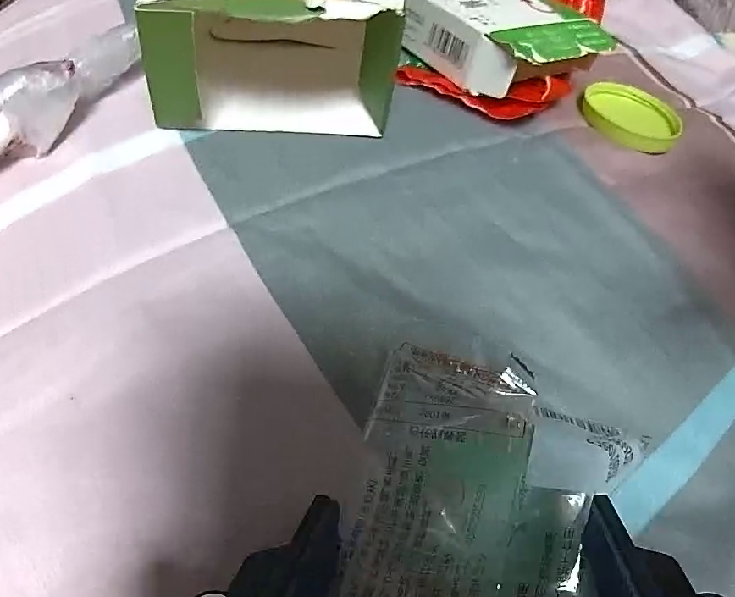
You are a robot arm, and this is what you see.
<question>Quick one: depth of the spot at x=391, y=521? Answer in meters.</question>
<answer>0.105 m</answer>
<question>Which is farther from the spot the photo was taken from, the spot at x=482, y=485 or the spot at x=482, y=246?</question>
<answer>the spot at x=482, y=246</answer>
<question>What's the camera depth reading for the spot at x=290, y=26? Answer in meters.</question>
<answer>0.160 m</answer>
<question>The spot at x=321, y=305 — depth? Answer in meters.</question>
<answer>0.159 m</answer>
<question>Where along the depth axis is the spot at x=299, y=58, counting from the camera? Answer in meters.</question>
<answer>0.175 m</answer>
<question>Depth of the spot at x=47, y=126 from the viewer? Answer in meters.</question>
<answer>0.183 m</answer>
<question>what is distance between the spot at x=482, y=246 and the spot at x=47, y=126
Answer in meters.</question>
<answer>0.187 m</answer>
